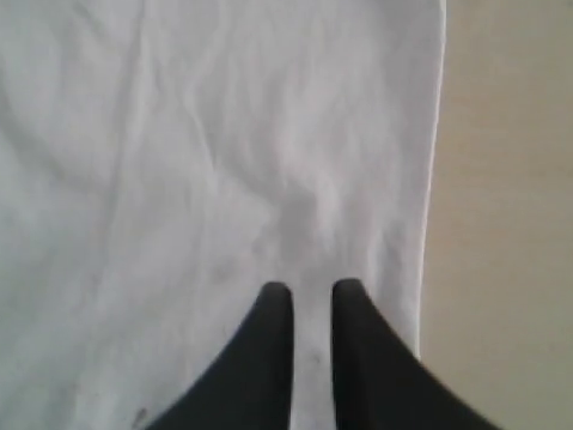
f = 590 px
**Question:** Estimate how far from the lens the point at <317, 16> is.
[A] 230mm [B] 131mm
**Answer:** [A]

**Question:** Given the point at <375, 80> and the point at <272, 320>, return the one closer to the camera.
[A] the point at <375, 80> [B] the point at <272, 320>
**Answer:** [B]

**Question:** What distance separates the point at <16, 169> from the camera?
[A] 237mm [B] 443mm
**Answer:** [A]

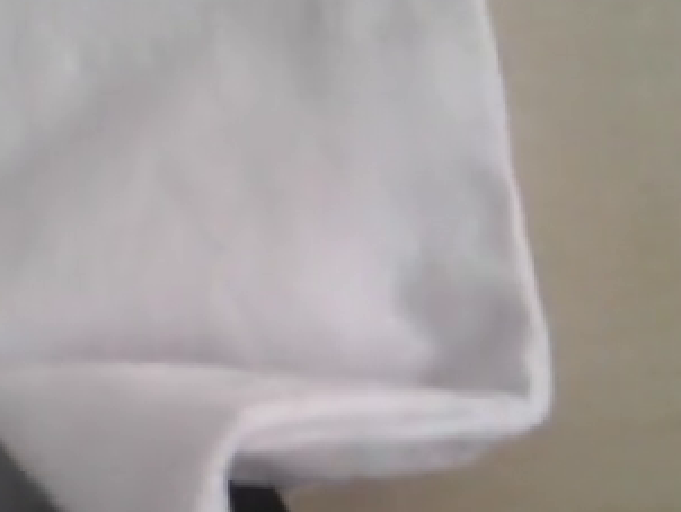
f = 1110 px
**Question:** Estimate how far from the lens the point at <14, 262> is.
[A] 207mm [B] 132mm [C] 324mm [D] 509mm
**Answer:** [B]

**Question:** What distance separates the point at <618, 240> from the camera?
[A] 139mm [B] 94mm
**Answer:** [A]

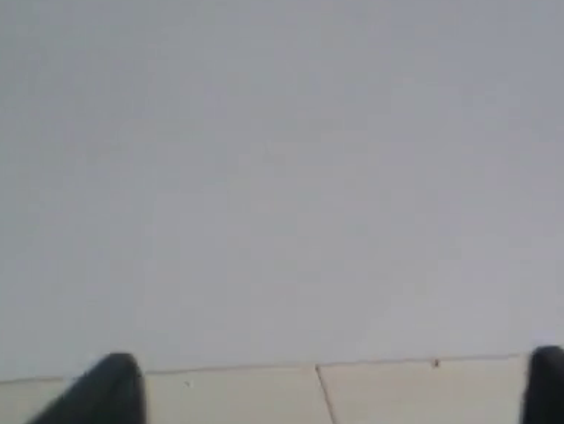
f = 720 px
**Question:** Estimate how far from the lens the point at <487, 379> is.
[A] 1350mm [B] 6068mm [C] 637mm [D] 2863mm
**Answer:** [C]

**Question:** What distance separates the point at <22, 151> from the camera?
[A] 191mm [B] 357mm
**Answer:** [B]

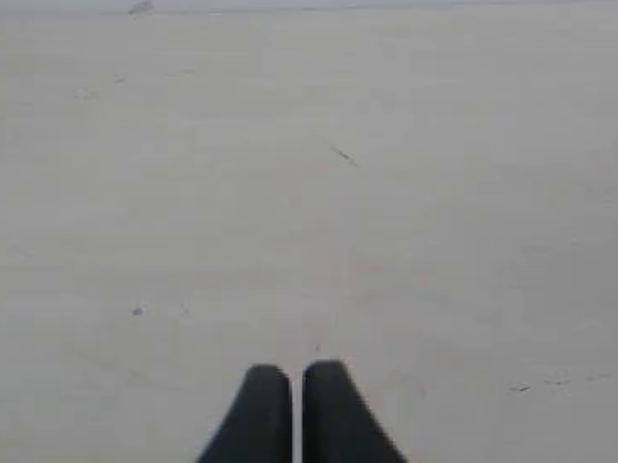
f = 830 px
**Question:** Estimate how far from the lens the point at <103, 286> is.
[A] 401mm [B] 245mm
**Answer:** [A]

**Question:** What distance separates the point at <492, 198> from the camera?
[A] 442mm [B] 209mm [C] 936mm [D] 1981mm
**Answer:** [A]

